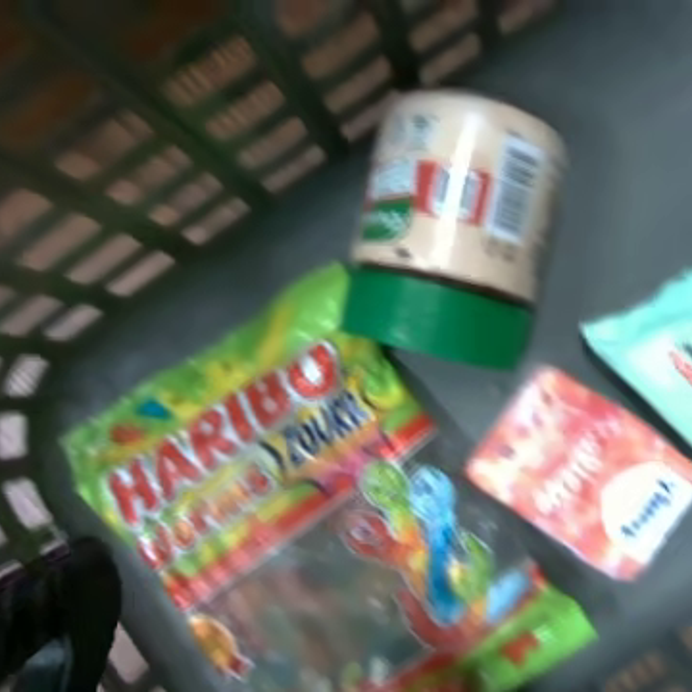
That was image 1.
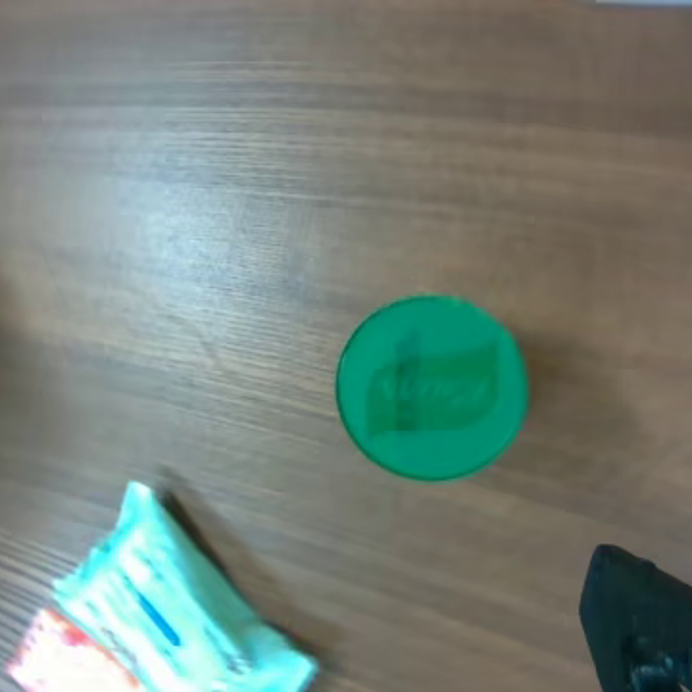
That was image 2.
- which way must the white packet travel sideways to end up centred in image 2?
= right
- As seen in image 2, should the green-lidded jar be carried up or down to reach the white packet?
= down
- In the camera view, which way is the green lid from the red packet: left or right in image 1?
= left
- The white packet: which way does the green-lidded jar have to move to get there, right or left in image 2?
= left
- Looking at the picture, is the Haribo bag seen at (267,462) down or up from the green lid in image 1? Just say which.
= down
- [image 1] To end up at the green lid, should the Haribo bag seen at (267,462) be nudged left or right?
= right
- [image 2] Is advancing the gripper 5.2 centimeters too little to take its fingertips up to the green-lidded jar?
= yes
